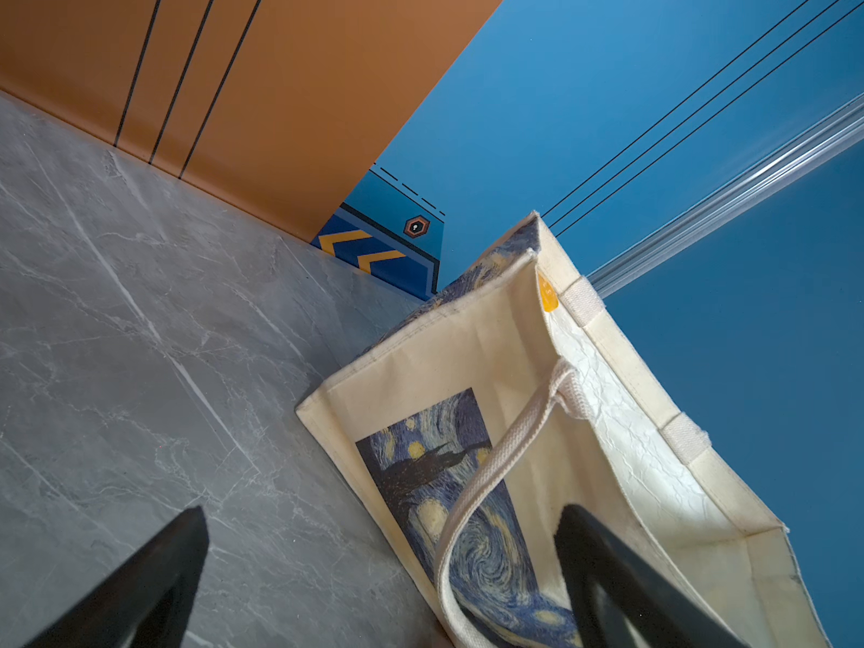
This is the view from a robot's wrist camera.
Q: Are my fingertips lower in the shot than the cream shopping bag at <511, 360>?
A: yes
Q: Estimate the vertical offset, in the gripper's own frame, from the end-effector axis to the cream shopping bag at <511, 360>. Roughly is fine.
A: down 5 centimeters
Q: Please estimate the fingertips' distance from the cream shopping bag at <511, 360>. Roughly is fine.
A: 19 centimeters
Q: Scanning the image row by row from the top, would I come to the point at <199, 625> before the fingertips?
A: no
